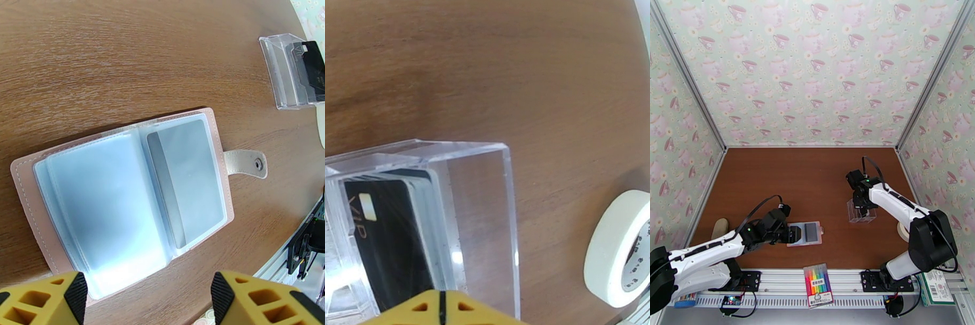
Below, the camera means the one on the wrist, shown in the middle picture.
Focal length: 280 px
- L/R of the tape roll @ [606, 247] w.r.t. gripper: right
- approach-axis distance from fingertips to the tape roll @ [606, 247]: 8.1 centimeters
